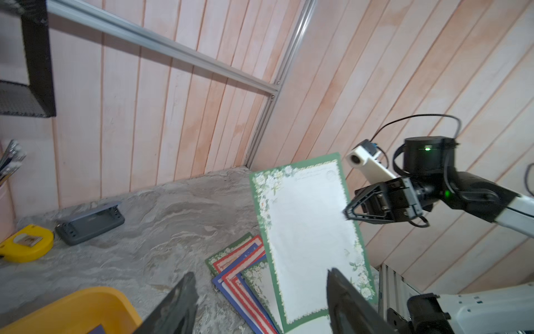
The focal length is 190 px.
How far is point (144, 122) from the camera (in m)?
0.480
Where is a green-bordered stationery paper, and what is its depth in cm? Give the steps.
Location: (312, 241)
Edges: (266, 255), (360, 232)
Size in pixels = √((360 − 266)² + (255 − 232)²) = 97 px
Real size ≈ 16.1 cm
Distance = focal length × real size ÷ size in pixels = 190 × 16.1 ÷ 97 = 31.5 cm
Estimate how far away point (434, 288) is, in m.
0.660
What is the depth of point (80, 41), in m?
0.333
